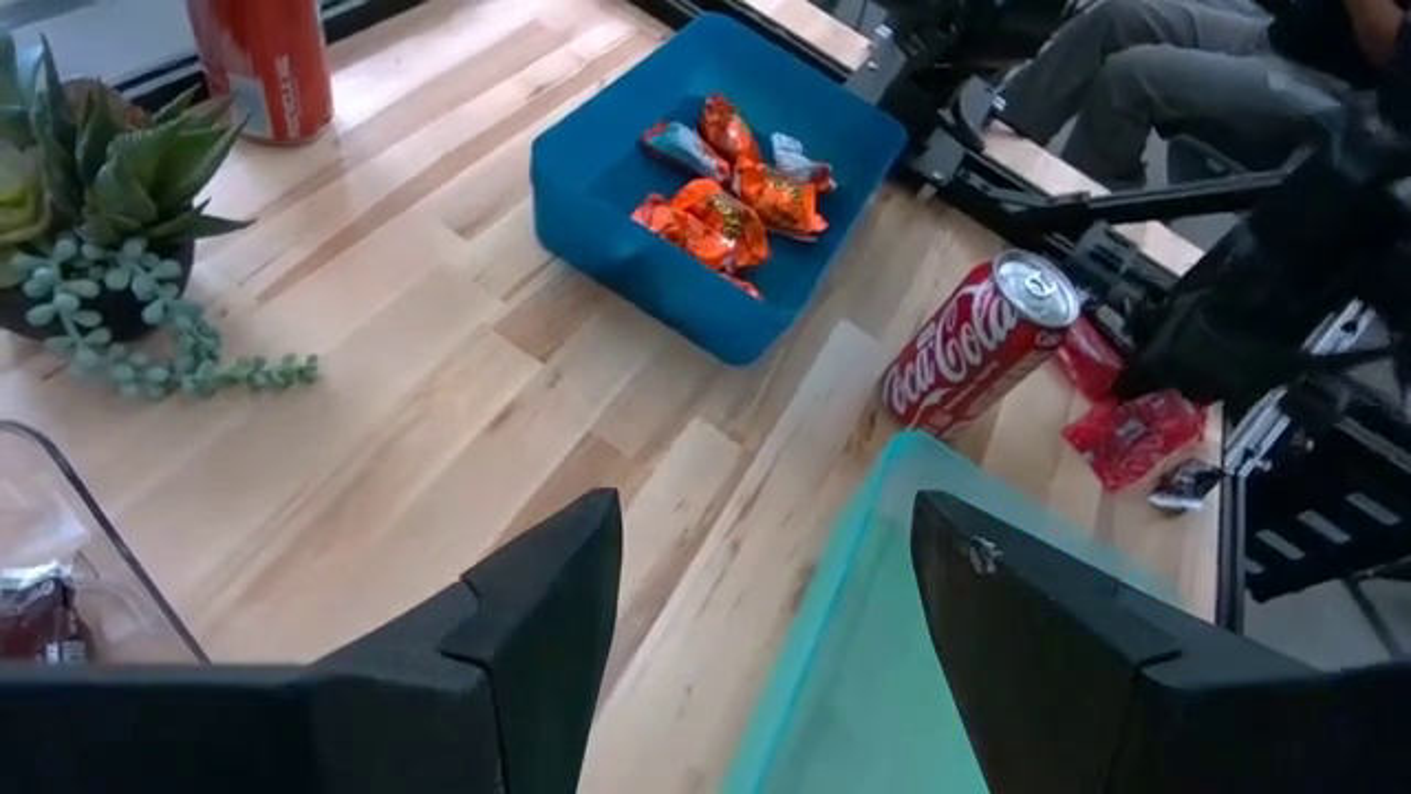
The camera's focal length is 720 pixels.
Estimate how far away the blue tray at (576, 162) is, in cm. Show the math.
Physical size ≈ 20.6 cm
Opposite edges: (588, 102), (833, 255)
Size in pixels = sqrt((833 - 588)^2 + (255 - 102)^2) = 289 px
Depth = focal length * physical size / size in pixels = 720 * 20.6 / 289 = 51.3 cm
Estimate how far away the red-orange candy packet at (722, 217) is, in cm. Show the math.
Physical size ≈ 7.5 cm
Opposite edges: (688, 184), (766, 259)
Size in pixels = sqrt((766 - 688)^2 + (259 - 184)^2) = 108 px
Depth = focal length * physical size / size in pixels = 720 * 7.5 / 108 = 50.0 cm
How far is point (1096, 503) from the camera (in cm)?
49.3
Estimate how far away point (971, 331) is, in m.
0.400
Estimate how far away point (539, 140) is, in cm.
41.8
